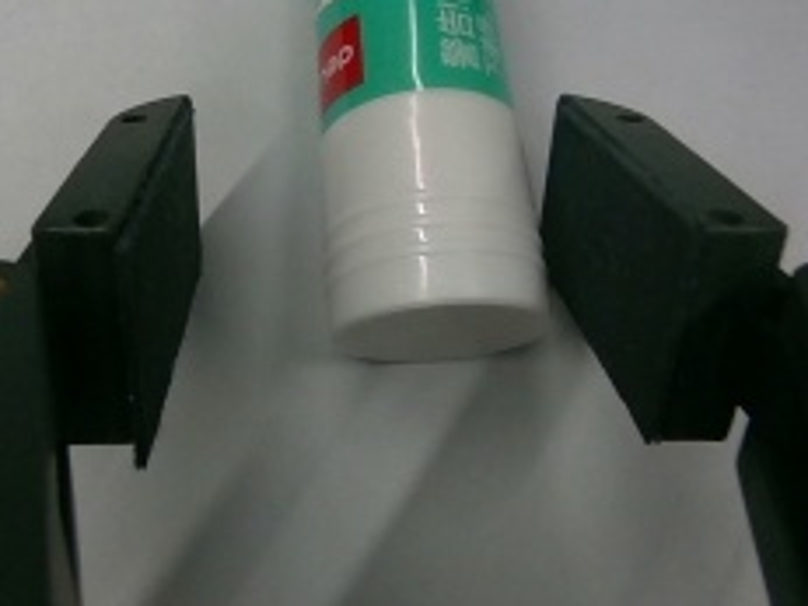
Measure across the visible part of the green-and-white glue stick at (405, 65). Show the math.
Actual size: about 2.3 cm
Edge pixels: (321, 71), (502, 59)
Size in the image = sqrt((502 - 321)^2 + (71 - 59)^2) = 181 px
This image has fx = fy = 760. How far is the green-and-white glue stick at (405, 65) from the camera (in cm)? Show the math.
Depth = focal length * actual size / size in the image = 760 * 2.3 / 181 = 9.7 cm
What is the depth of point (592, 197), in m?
0.083
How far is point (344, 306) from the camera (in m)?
0.084
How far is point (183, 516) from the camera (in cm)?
9.2
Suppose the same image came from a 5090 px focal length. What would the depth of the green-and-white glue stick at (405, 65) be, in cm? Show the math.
Depth = focal length * actual size / size in the image = 5090 * 2.3 / 181 = 64.7 cm
